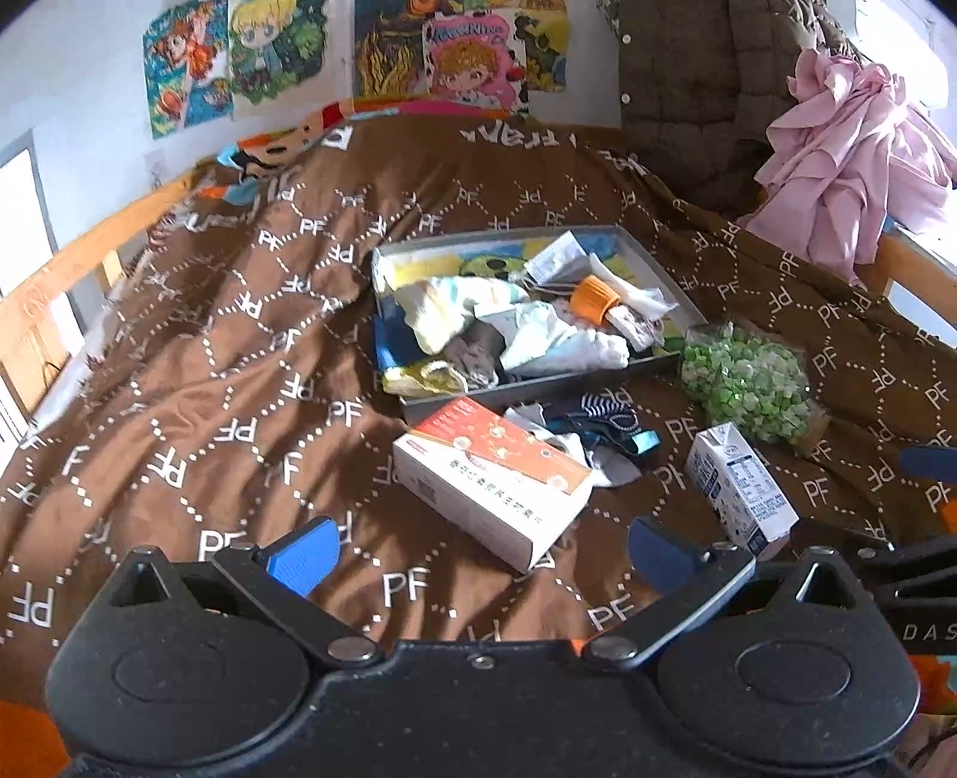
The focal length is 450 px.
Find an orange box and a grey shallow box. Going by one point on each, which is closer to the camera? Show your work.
Orange box: pixel (496, 482), depth ≈ 30.6 cm
Grey shallow box: pixel (390, 258), depth ≈ 54.3 cm
Comparison: 30.6 < 54.3
Answer: orange box
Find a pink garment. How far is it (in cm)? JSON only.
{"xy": [815, 174], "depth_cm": 42.3}
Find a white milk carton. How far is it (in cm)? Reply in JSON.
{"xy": [725, 468], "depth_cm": 31.3}
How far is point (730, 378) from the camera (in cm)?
37.3
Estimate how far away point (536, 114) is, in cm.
96.4
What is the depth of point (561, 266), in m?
0.502
